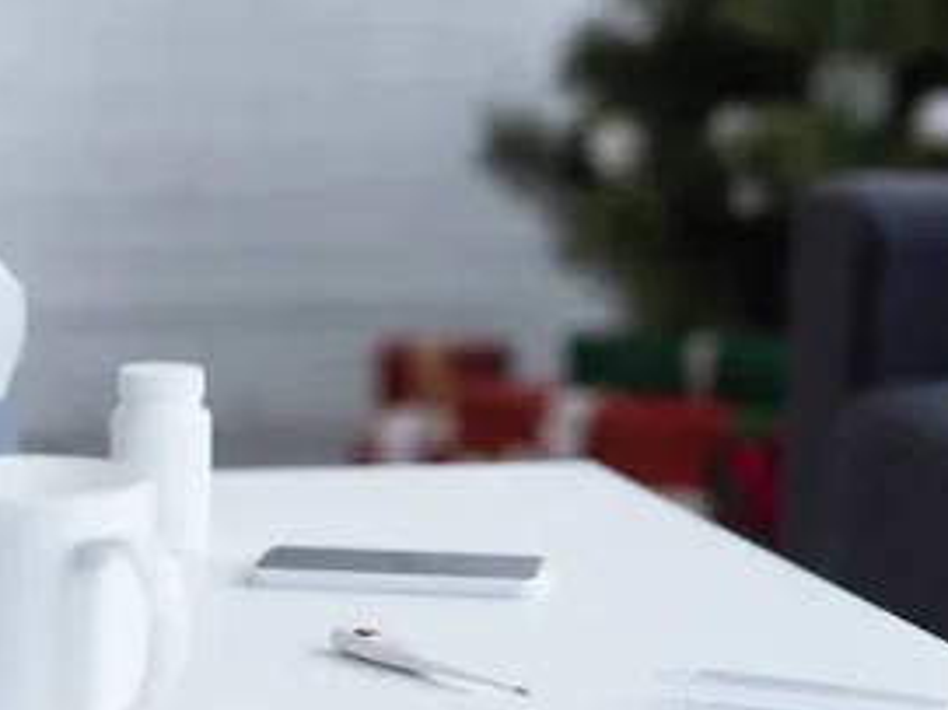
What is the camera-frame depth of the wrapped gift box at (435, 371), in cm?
368.0
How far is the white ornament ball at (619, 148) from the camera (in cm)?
342.0
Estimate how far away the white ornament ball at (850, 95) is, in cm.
327.5
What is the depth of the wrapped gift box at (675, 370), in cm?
330.5
